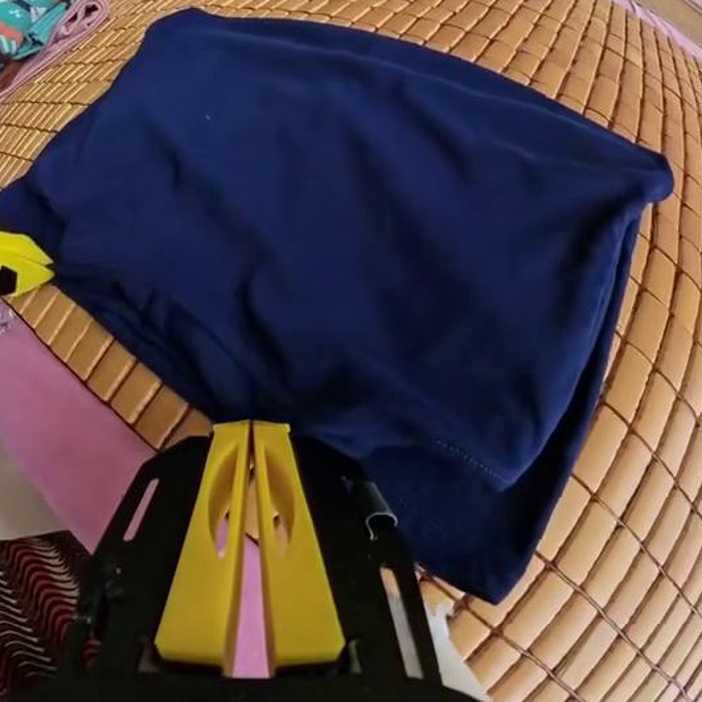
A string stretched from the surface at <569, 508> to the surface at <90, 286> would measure 28cm.
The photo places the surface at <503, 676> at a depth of 13cm.
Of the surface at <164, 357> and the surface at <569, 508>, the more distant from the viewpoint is the surface at <164, 357>.
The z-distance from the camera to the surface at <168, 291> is 18cm.
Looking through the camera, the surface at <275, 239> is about 18cm away.
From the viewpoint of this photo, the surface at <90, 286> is 18cm away.
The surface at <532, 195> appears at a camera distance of 18cm.
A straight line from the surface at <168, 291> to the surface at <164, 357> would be 3cm long.
